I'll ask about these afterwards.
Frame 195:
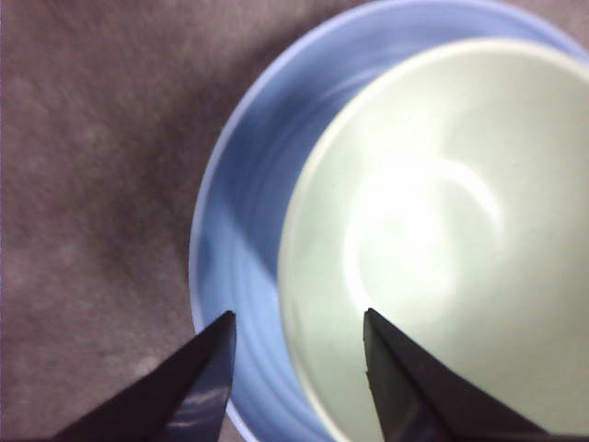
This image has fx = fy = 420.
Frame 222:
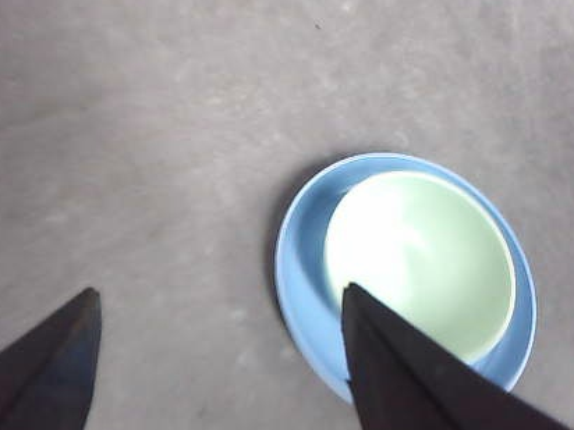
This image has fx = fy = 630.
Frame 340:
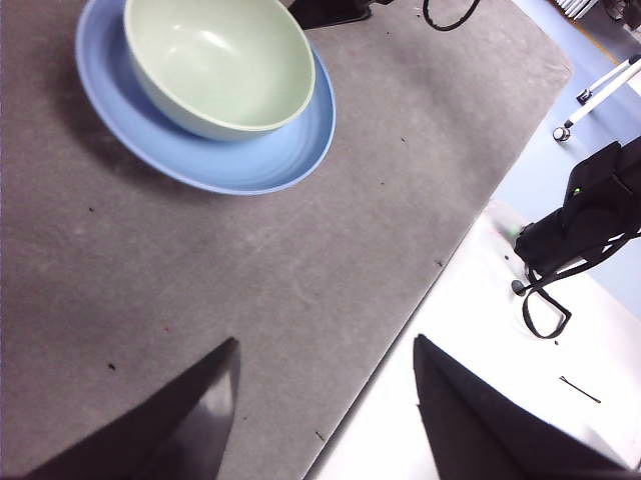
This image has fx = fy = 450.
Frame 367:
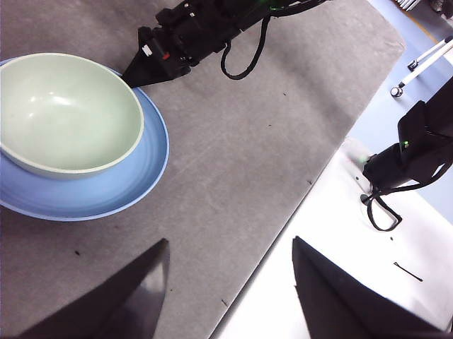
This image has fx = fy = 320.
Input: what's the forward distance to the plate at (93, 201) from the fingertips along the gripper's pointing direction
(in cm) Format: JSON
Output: {"answer_cm": 17.1}
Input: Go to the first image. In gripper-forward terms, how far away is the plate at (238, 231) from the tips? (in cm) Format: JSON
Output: {"answer_cm": 4.0}
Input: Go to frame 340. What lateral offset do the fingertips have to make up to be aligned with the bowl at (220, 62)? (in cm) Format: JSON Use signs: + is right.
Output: {"right_cm": -10.8}
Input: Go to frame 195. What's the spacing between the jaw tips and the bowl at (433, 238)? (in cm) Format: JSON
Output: {"answer_cm": 8.3}
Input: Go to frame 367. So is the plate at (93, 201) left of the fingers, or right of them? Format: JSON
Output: {"answer": "left"}
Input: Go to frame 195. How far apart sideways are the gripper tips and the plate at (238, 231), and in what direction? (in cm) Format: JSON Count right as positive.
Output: {"right_cm": -2.4}
